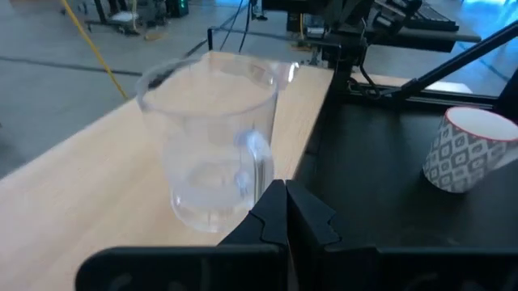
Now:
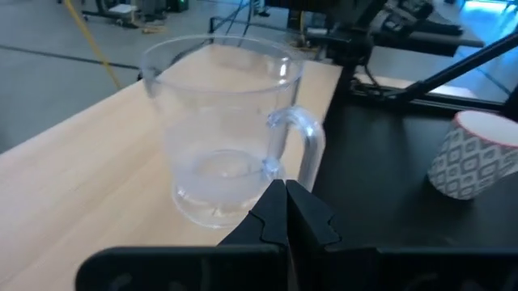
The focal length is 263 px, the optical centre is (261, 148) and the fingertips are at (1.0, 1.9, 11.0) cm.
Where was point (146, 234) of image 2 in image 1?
[147, 238]
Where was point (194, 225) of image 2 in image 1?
[192, 230]
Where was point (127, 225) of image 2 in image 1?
[130, 233]
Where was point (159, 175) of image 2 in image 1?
[160, 183]
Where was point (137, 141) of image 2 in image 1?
[143, 150]
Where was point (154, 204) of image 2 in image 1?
[155, 210]
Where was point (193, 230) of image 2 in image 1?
[191, 234]
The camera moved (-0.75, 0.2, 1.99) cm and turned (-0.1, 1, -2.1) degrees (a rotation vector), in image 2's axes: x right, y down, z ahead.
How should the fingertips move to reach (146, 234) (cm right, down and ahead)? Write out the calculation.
Same point in image 1: (147, 238)
Lens distortion: small
Corrected for the turn = (147, 238) rotated by (0.1, -1, 2.1) degrees = (138, 234)
Parallax in x = 138 − 146 = -8 px, too small to triangulate
Depth by eye ≈ 14.3 cm
Right of the camera = (x − centre x) × depth / focal length = (146 − 261) × 14.3 / 263 = -6.3 cm
Down from the camera = (y − centre y) × depth / focal length = (234 − 148) × 14.3 / 263 = 4.7 cm
From the fingertips = (right, down, depth) − fingertips = (-6.3, 4.7, 14.3) − (1.0, 1.9, 11.0) = (-7.3, 2.8, 3.3) cm
Between the fingers? no
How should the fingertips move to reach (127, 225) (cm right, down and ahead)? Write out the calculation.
Same point in image 1: (130, 233)
Lens distortion: small
Corrected for the turn = (130, 233) rotated by (0.1, -1, 2.1) degrees = (121, 228)
Parallax in x = 121 − 127 = -6 px, too small to triangulate
Depth by eye ≈ 14.6 cm
Right of the camera = (x − centre x) × depth / focal length = (127 − 261) × 14.6 / 263 = -7.4 cm
Down from the camera = (y − centre y) × depth / focal length = (225 − 148) × 14.6 / 263 = 4.3 cm
From the fingertips = (right, down, depth) − fingertips = (-7.4, 4.3, 14.6) − (1.0, 1.9, 11.0) = (-8.4, 2.4, 3.6) cm
Between the fingers? no
